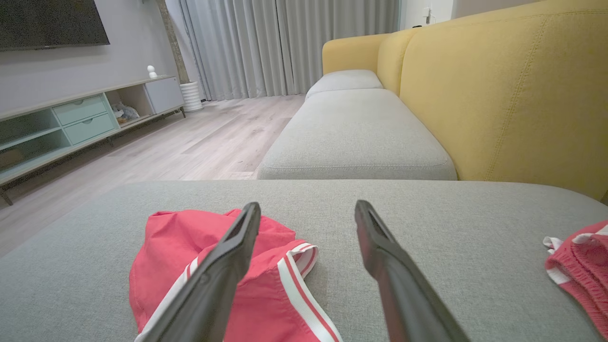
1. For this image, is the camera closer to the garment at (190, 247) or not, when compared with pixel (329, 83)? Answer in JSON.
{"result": true}
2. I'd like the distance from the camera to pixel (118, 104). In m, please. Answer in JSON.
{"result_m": 2.31}
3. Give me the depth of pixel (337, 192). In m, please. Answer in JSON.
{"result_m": 0.45}
